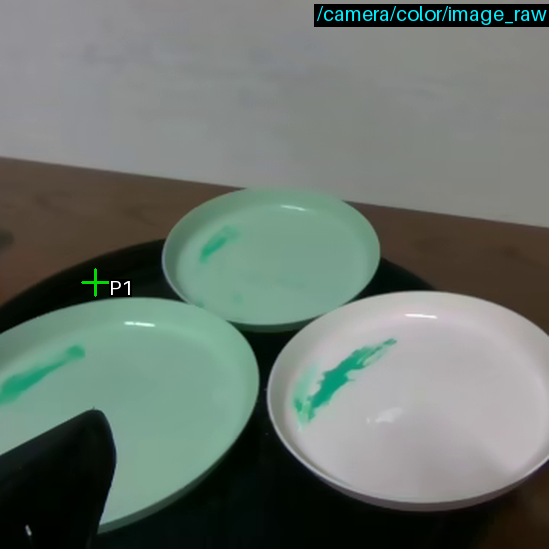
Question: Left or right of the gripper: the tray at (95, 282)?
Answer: left

